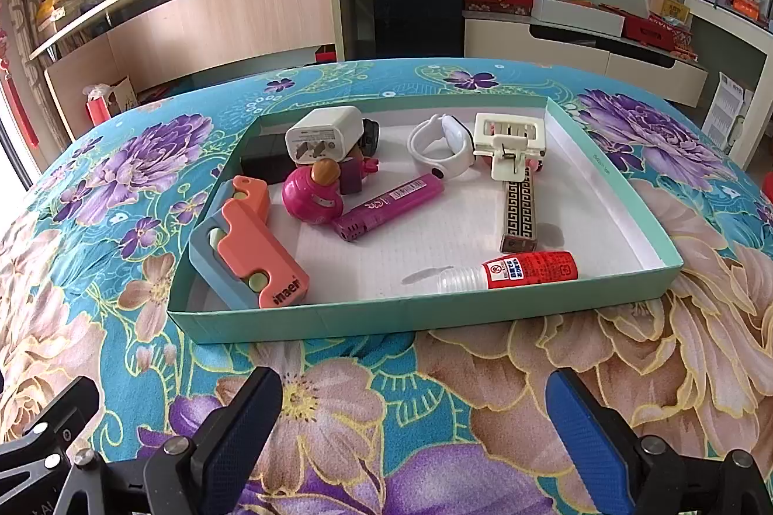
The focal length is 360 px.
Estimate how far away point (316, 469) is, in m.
0.137
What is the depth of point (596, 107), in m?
0.362
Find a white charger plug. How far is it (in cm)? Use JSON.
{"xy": [326, 135], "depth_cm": 21.3}
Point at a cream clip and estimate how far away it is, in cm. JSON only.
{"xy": [510, 138], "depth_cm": 21.3}
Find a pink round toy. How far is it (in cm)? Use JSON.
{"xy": [314, 199], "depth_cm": 20.9}
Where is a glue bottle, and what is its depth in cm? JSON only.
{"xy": [524, 272], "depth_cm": 17.9}
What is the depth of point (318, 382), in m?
0.165
